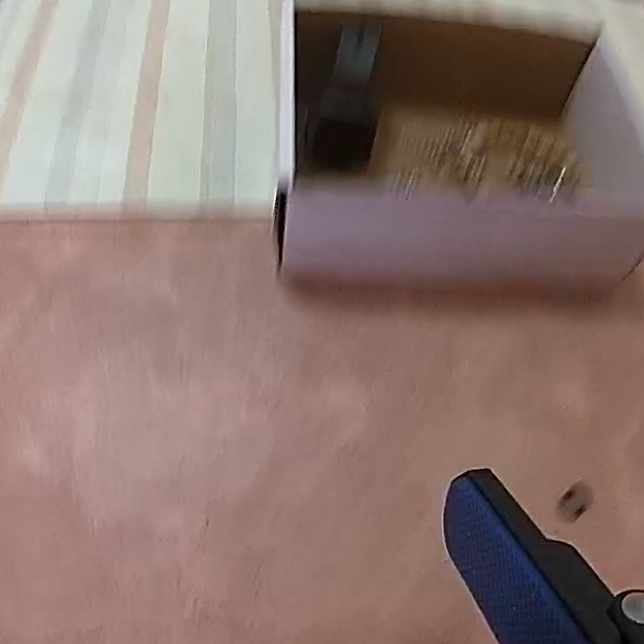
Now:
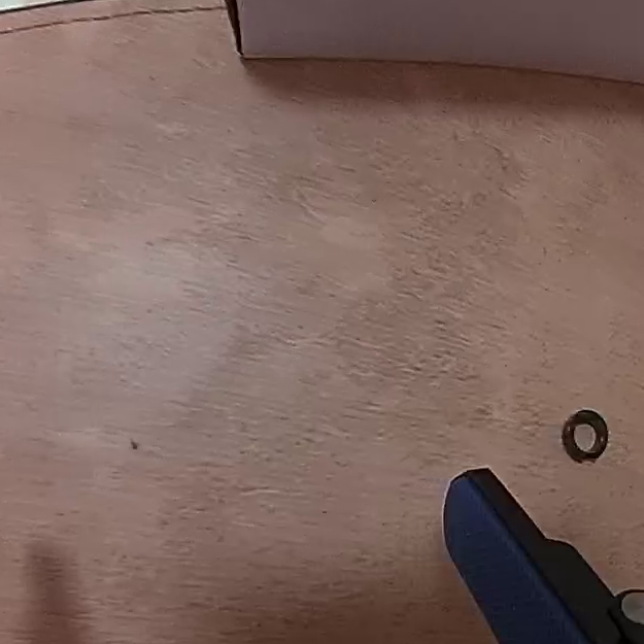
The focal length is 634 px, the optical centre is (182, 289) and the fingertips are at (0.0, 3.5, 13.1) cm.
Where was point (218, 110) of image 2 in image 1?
[263, 310]
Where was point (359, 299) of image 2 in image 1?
[348, 442]
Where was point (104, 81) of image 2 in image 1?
[183, 281]
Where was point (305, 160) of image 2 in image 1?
[319, 348]
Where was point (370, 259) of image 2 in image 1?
[356, 416]
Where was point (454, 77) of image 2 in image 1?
[422, 291]
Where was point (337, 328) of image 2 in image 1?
[334, 460]
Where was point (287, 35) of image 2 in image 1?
[313, 267]
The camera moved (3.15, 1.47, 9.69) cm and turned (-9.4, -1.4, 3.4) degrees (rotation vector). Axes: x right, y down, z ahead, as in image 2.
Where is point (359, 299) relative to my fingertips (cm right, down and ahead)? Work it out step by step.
Match in image 1: (348, 442)
Lens distortion: too large to triangulate
Estimated depth ~ 16.3 cm
Right of the camera ~ 4.7 cm
Down from the camera ~ 0.3 cm
From the fingertips = (right, down, depth) - fingertips = (4.7, 0.3, 16.3) - (0.0, 3.5, 13.1) = (4.7, -3.2, 3.2) cm
If I closed now, would that point be between the fingertips? no
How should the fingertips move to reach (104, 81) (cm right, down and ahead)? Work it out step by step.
Match in image 1: (183, 281)
Lens distortion: too large to triangulate
Estimated depth ~ 19.7 cm
Right of the camera ~ -2.5 cm
Down from the camera ~ -6.8 cm
From the fingertips = (right, down, depth) - fingertips = (-2.5, -6.8, 19.7) - (0.0, 3.5, 13.1) = (-2.5, -10.3, 6.6) cm
If I closed now, would that point be between the fingertips? no
